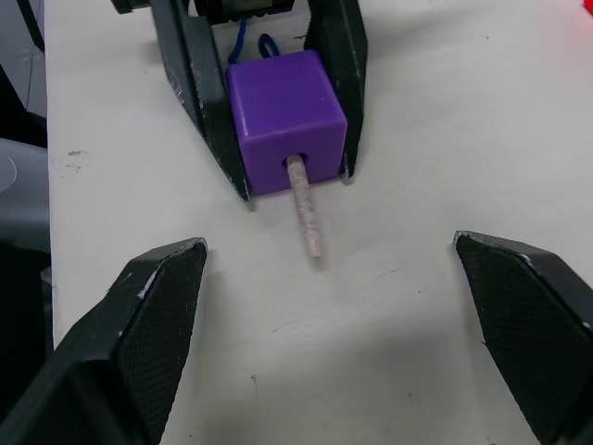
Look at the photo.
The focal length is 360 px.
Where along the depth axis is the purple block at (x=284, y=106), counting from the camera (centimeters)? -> Its depth is about 10.2cm.
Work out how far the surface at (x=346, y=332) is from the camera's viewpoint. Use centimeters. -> I'd say 10.1cm.
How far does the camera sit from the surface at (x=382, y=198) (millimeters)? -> Estimated at 118mm.
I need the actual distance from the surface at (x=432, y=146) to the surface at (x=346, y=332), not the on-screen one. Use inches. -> 2.8in or so.
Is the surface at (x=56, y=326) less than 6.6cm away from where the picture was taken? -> no
